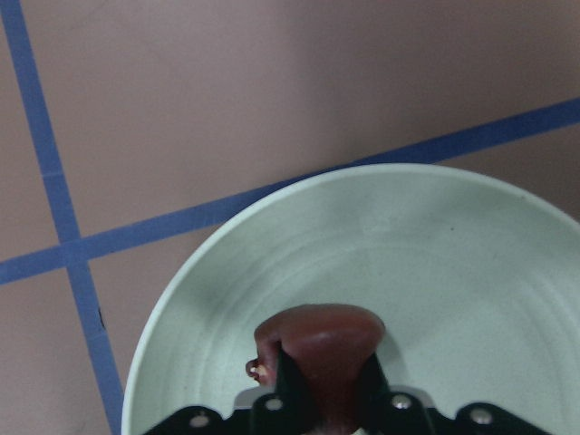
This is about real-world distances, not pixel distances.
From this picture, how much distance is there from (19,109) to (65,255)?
6.7 cm

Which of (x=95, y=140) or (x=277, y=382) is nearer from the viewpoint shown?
(x=277, y=382)

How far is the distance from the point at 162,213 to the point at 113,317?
4.9 centimetres

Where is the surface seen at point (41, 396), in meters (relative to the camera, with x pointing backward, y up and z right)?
(-0.179, -0.077, -0.109)

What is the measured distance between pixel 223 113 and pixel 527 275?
0.137m

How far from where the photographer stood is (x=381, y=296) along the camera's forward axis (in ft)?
0.552

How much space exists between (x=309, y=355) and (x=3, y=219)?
14.5cm

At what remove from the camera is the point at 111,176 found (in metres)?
0.178

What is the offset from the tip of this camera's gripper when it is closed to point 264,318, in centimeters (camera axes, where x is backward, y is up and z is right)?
(-0.9, 1.7, -2.4)

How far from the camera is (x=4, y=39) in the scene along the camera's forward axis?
181 mm

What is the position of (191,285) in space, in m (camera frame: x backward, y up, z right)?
(-0.153, -0.025, -0.037)

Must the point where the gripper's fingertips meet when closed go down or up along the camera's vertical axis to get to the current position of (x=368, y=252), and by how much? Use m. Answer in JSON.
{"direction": "up", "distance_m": 0.044}

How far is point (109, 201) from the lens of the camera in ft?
0.584

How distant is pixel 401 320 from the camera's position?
0.551ft

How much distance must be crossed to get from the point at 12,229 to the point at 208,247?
0.097 metres

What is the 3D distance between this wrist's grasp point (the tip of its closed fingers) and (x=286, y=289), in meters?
0.034

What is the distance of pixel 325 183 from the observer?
0.147m

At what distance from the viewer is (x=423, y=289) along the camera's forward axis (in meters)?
0.167

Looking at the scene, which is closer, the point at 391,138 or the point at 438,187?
the point at 438,187

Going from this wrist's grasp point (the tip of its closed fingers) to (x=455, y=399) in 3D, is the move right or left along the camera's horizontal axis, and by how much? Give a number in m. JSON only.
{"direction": "right", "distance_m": 0.053}

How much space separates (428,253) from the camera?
0.545ft

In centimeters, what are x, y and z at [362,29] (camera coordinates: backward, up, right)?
(-17.2, 7.7, 2.8)

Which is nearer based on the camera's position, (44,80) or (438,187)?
(438,187)

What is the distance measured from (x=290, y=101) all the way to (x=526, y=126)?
9.5 centimetres

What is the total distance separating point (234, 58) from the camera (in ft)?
0.575
